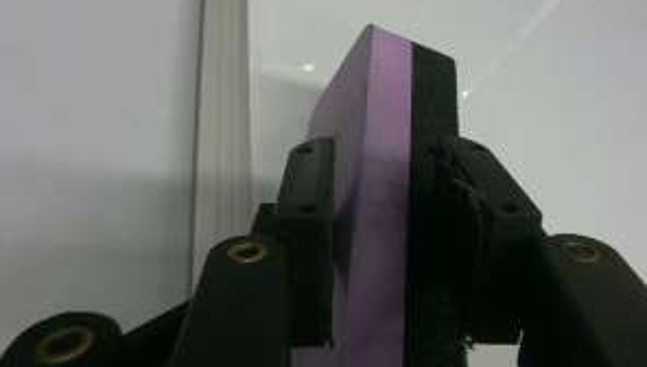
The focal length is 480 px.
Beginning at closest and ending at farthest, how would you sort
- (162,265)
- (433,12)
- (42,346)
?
(42,346) < (162,265) < (433,12)

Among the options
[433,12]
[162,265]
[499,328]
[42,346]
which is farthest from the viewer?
[433,12]

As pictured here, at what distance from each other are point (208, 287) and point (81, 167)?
10.2cm

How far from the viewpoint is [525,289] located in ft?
0.246

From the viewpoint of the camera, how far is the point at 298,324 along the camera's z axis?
0.265ft

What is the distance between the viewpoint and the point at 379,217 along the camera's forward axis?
9.5 centimetres

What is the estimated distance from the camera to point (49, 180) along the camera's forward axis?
0.142 m

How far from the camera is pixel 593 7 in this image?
0.290 meters

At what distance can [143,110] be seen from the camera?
0.161 metres

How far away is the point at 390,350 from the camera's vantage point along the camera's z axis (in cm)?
8.4

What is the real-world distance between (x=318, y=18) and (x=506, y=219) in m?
0.155

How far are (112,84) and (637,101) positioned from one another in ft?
0.871

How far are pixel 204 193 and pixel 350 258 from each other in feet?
0.237

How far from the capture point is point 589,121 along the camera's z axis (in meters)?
0.233

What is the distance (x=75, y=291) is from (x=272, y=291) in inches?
3.55

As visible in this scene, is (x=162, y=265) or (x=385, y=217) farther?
(x=162, y=265)

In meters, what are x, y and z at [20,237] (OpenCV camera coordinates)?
(-0.082, 0.014, 0.132)

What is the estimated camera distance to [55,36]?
164mm

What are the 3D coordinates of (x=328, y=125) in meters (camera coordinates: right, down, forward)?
(0.002, -0.018, 0.149)

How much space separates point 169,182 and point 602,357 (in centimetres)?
13.0

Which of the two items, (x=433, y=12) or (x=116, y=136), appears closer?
(x=116, y=136)

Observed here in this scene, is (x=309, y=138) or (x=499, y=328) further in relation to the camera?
(x=309, y=138)

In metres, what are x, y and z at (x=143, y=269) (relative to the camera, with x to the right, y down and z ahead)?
(-0.051, 0.025, 0.139)
